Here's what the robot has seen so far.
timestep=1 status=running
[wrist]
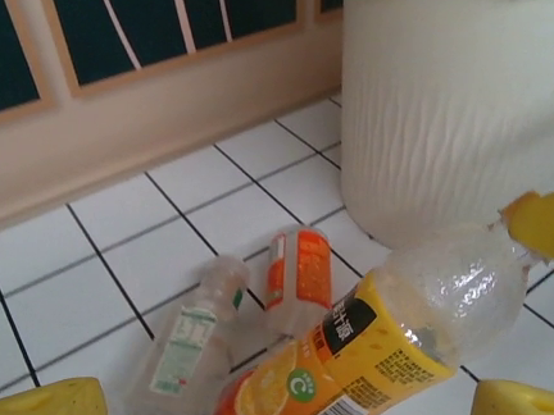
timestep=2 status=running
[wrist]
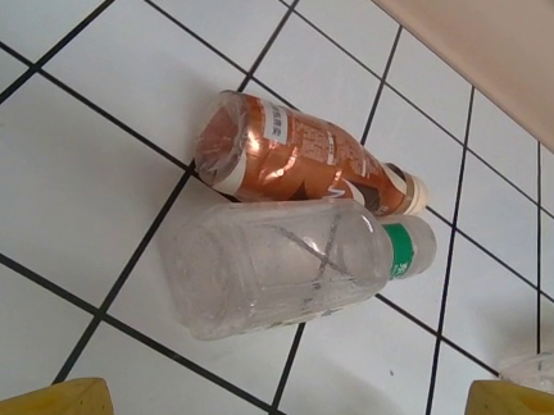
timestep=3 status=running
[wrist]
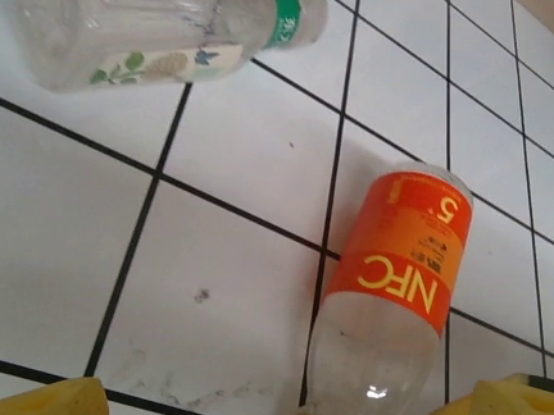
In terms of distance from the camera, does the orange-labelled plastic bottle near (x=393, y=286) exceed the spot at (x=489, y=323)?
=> no
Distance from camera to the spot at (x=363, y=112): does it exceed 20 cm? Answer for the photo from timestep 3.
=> yes
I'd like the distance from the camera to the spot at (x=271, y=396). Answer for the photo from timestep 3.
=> 23.2 cm
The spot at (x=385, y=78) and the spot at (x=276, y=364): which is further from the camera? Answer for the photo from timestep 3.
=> the spot at (x=385, y=78)
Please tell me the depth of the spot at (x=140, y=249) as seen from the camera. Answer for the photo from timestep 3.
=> 22.4 cm
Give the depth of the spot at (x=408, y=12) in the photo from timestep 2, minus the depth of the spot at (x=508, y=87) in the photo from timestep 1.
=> 15.2 cm
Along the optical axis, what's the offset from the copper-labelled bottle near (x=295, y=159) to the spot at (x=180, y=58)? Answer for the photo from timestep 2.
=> 6.9 cm
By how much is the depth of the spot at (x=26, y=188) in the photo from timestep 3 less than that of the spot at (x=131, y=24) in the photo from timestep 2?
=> 11.9 cm
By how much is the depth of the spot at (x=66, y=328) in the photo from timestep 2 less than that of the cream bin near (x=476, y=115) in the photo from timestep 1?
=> 17.1 cm
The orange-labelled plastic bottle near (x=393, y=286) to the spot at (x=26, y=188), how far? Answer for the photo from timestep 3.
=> 16.3 cm
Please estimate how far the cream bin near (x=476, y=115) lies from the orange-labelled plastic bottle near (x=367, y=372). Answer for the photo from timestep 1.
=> 25.2 cm
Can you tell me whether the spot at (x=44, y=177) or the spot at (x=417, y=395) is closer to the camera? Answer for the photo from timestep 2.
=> the spot at (x=44, y=177)
